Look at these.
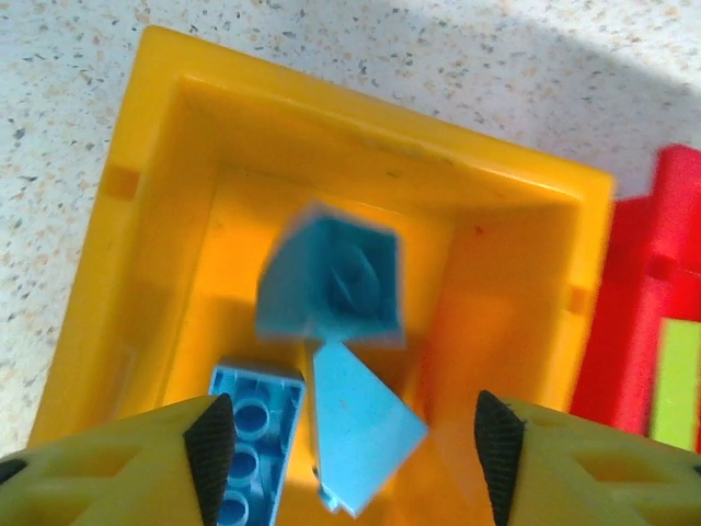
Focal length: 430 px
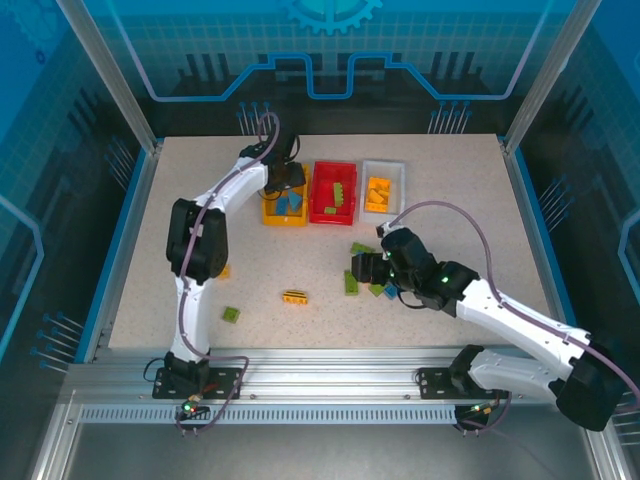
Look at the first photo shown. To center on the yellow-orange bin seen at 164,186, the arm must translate left.
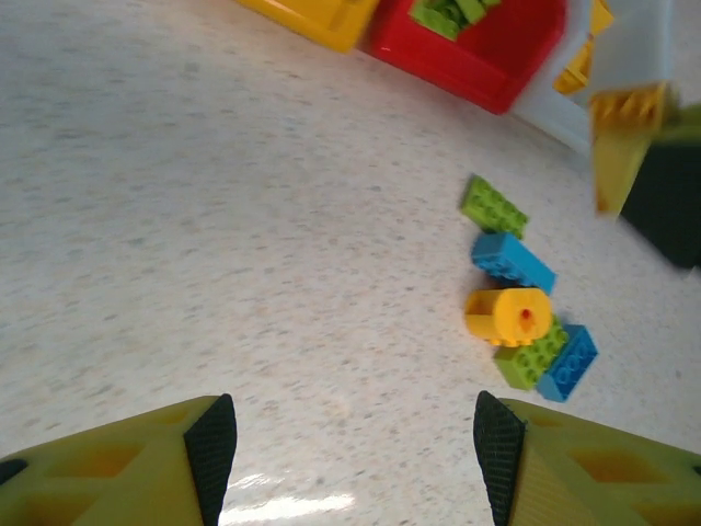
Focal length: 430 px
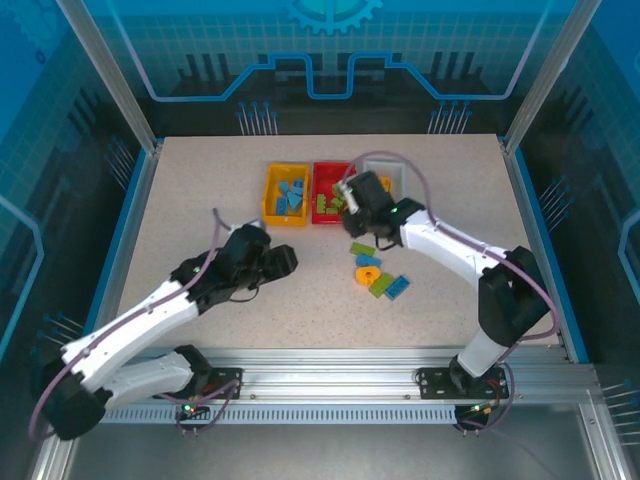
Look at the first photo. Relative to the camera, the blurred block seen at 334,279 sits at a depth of 13.0 cm.
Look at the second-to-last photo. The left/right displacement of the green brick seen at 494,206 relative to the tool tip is 10.9 cm right.
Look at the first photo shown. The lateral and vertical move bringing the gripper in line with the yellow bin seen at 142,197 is 4.6 cm left and 4.4 cm up.
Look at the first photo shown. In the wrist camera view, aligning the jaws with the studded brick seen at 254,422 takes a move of 3.4 cm left and 4.1 cm down.
